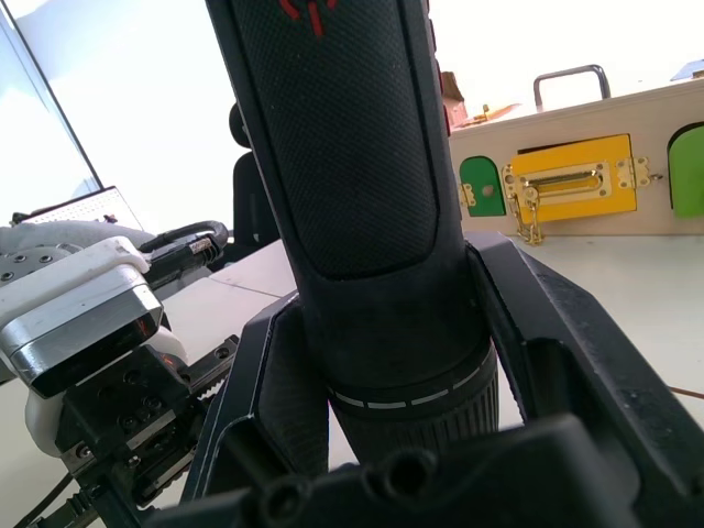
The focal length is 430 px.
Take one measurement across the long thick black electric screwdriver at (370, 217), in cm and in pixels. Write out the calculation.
Actual span: about 2.9 cm
Edges: (282, 235), (457, 201)
Apparent span = sqrt((457 - 282)^2 + (235 - 201)^2) = 178 px
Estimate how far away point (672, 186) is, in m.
0.346
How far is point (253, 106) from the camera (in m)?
0.063
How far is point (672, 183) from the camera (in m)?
0.345
